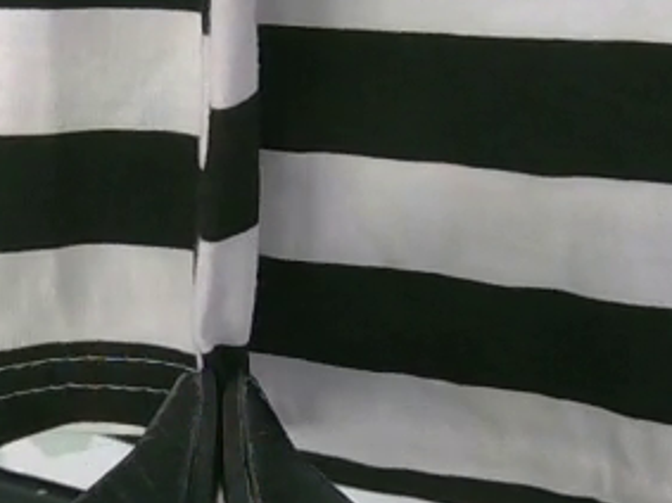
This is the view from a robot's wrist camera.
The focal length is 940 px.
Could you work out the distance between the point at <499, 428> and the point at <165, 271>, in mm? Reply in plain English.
I get 65 millimeters.

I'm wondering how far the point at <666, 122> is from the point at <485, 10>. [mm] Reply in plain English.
Around 30 millimeters.

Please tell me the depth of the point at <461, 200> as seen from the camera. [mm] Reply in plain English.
About 149 millimeters.

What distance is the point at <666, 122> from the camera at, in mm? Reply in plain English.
It's about 139 millimeters away.

